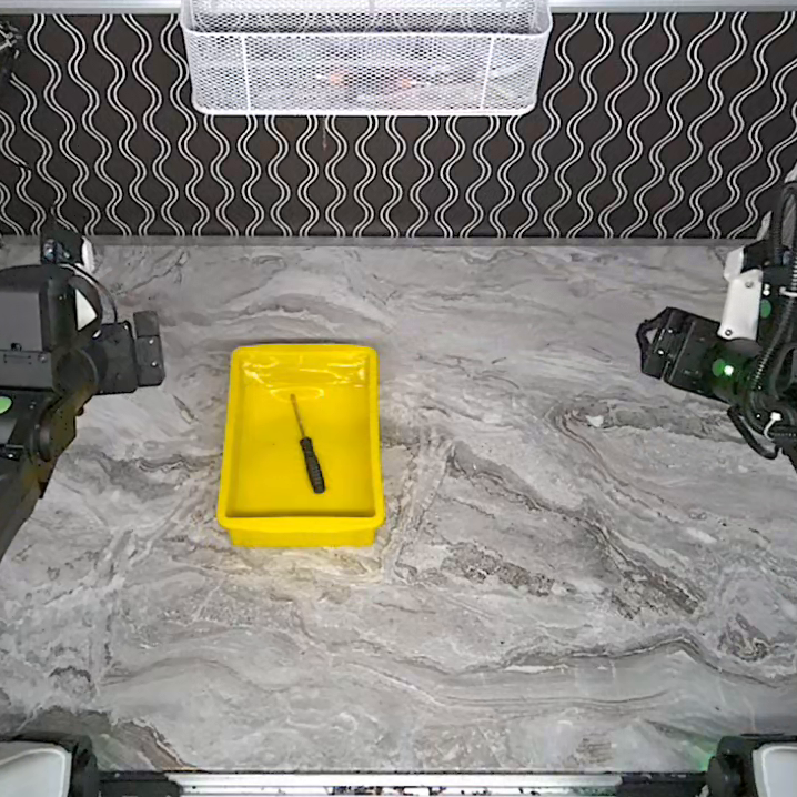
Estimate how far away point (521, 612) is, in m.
0.888
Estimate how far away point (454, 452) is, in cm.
101.4
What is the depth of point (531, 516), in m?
0.963
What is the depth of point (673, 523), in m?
0.953
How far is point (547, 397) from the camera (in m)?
1.059
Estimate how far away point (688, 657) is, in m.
0.861
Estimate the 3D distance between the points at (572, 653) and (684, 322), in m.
0.371
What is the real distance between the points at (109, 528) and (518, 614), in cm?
46.6
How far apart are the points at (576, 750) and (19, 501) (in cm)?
59.8
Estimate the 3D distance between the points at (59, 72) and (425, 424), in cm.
64.7
